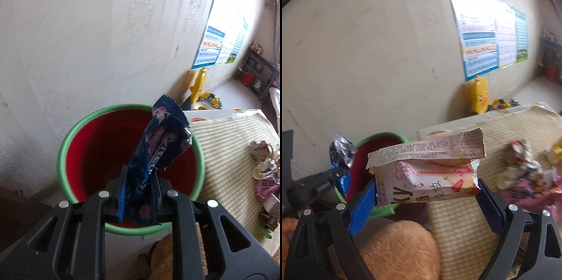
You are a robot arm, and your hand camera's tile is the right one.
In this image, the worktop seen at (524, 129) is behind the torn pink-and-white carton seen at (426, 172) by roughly 8 inches.
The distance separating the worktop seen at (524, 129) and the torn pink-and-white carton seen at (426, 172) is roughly 14 inches.
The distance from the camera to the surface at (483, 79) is 26 inches.
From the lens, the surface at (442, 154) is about 4 inches away.
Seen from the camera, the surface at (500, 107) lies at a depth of 31 inches.
